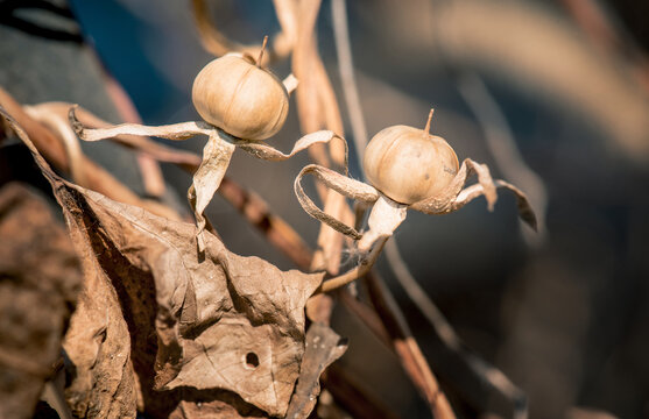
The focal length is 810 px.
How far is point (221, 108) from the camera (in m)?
0.09
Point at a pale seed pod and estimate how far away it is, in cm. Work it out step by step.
Location: (240, 97)
Edge pixels: (196, 76), (284, 119)
Span in pixels = sqrt((284 - 196)^2 + (119 - 76)^2) = 98 px
True span ≈ 1.1 cm
Depth = focal length * true span / span in pixels = 810 * 1.1 / 98 = 9.1 cm
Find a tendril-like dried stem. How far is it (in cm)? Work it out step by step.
Location: (355, 270)
Edge pixels: (316, 292), (388, 238)
Span in pixels = sqrt((388 - 316)^2 + (292 - 238)^2) = 90 px
True span ≈ 1.0 cm
Depth = focal length * true span / span in pixels = 810 * 1.0 / 90 = 9.0 cm
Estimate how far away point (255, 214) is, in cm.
12.2
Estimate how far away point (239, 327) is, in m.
0.09
